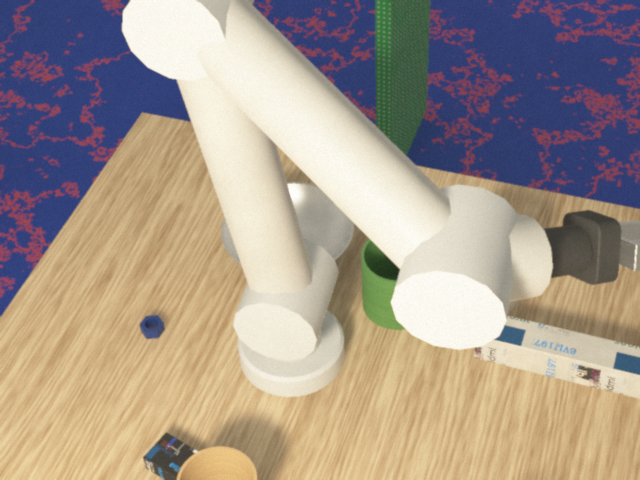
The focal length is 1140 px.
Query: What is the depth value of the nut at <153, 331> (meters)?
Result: 1.37
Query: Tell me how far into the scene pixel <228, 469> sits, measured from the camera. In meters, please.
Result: 1.19
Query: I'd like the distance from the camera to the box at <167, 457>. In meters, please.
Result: 1.23
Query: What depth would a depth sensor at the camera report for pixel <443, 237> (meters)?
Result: 0.92
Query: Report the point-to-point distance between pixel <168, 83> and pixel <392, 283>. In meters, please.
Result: 2.06
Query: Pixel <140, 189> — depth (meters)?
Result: 1.56
